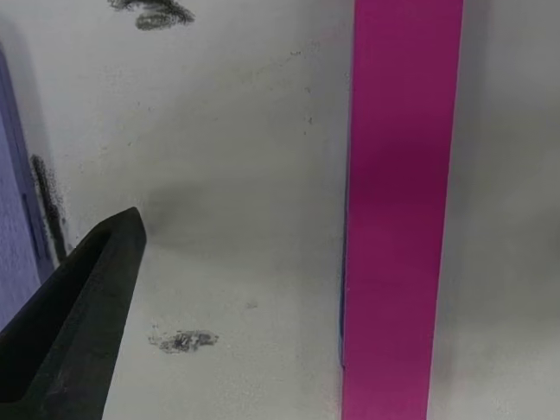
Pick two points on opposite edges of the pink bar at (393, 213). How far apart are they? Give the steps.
True span ≈ 2.0 cm
Edge pixels: (346, 212), (444, 216)
Span in pixels = sqrt((444 - 346)^2 + (216 - 212)^2) = 98 px
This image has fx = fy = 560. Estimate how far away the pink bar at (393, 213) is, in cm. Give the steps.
Depth = focal length * true span / span in pixels = 560 * 2.0 / 98 = 11.4 cm
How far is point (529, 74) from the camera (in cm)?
11.8
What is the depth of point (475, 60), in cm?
11.7
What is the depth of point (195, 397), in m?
0.144
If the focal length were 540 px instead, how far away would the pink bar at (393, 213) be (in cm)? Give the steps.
Depth = focal length * true span / span in pixels = 540 * 2.0 / 98 = 11.0 cm
